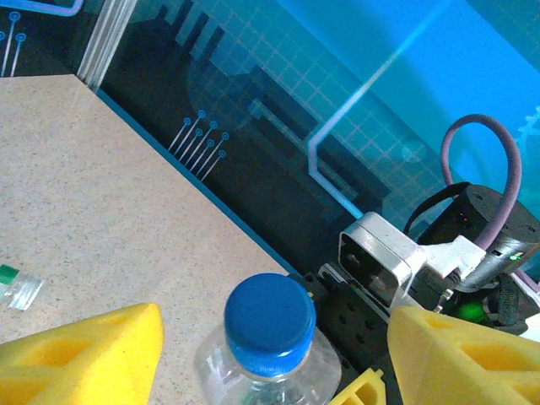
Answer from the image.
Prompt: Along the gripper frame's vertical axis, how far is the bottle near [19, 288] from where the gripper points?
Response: Down: 0.185 metres

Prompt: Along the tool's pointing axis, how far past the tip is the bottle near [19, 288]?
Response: 0.213 metres

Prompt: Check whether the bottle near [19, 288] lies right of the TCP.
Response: No

